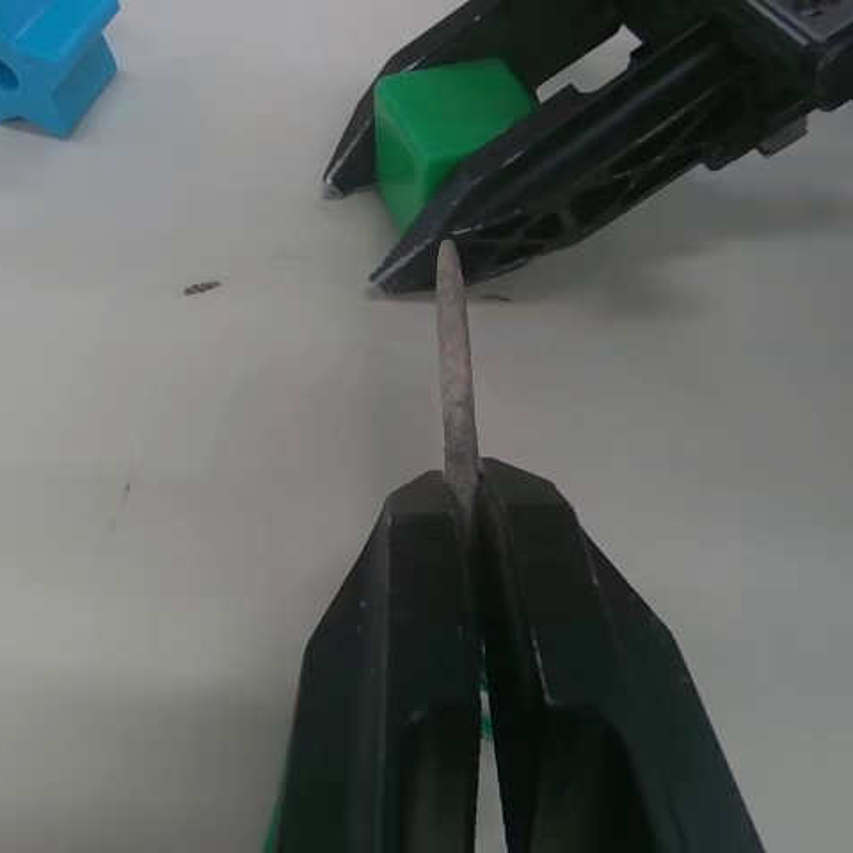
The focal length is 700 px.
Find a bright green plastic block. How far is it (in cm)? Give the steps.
Position in the image: (438, 114)
Endpoints: (376, 169), (494, 58)
Apparent size = √((494 - 376)² + (169 - 58)²) = 162 px
True size ≈ 3.4 cm
Depth = focal length × true size / apparent size = 700 × 3.4 / 162 = 14.7 cm
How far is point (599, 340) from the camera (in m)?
0.147
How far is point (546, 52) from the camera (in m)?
0.154
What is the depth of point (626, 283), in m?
0.156
